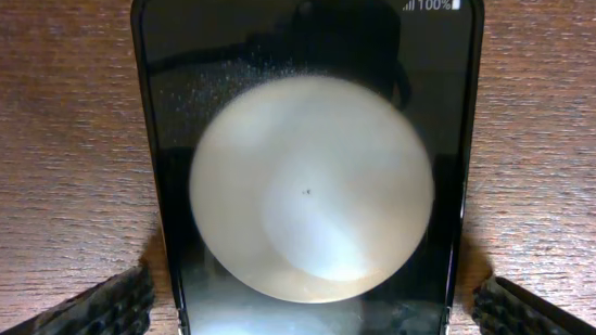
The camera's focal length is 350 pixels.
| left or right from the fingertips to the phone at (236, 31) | Left |
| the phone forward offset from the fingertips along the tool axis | 0.008m |
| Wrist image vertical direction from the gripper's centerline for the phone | Up |
